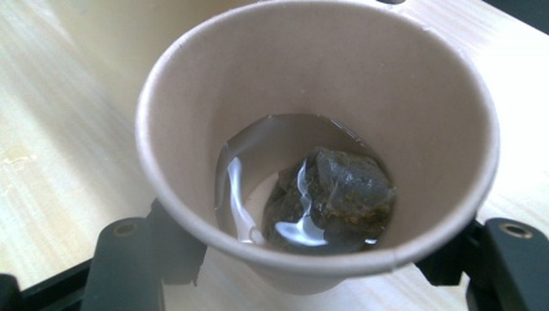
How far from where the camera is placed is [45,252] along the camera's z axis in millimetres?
142

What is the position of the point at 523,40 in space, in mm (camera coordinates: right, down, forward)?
(255, -117, 285)

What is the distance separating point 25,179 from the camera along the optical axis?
15.9 centimetres

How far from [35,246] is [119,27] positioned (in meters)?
0.175

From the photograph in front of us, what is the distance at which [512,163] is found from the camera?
0.205 metres

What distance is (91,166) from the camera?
6.59 inches

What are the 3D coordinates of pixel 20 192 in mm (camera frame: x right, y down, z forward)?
(-141, 21, 155)

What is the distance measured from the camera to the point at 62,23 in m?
0.225

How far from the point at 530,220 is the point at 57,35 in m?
0.365

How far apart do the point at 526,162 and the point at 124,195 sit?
0.277 metres

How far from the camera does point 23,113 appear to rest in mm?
180

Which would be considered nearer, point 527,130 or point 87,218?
point 87,218

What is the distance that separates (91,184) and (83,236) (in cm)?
3.0

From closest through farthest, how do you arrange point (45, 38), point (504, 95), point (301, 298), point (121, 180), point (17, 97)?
1. point (301, 298)
2. point (121, 180)
3. point (17, 97)
4. point (45, 38)
5. point (504, 95)

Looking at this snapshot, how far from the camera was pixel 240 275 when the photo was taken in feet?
0.478

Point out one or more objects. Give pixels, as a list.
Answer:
- teabag (337, 195)

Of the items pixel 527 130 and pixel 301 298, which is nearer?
pixel 301 298

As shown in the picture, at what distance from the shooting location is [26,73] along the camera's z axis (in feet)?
0.645
